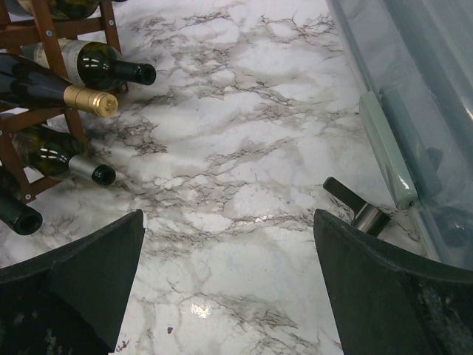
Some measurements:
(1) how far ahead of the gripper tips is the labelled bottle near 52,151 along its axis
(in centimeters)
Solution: The labelled bottle near 52,151: 22.1 centimeters.
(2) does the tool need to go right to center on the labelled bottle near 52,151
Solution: No
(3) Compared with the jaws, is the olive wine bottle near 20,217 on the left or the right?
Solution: Looks like left.
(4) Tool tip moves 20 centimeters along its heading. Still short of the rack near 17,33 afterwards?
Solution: Yes
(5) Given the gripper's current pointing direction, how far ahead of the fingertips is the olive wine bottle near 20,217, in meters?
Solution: About 0.090 meters along the axis.
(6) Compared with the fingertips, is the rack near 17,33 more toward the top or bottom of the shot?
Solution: The rack near 17,33 is nearer the top of the shot than the fingertips.
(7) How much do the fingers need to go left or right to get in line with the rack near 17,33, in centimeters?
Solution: Roughly 28.7 centimeters left for the rack near 17,33.
